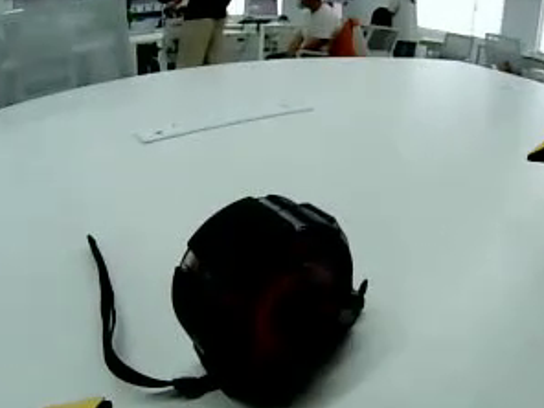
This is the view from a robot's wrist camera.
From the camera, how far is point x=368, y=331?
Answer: Around 21.7 cm.
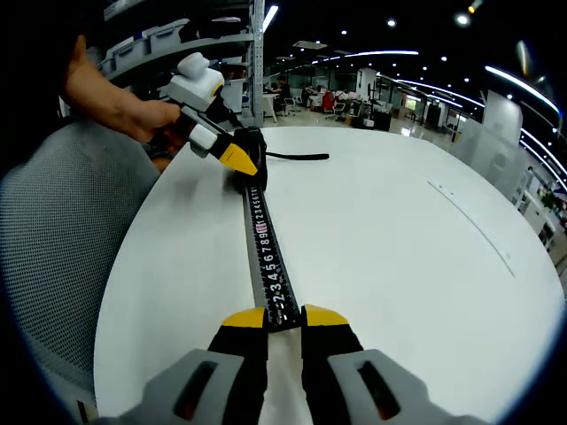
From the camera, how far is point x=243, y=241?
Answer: Around 19.7 cm.
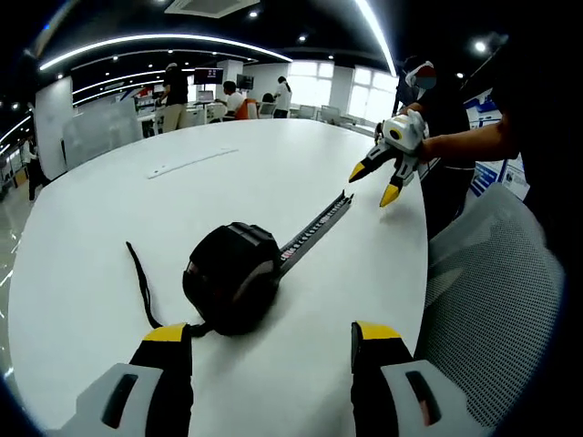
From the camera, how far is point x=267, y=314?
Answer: Around 17.7 cm.
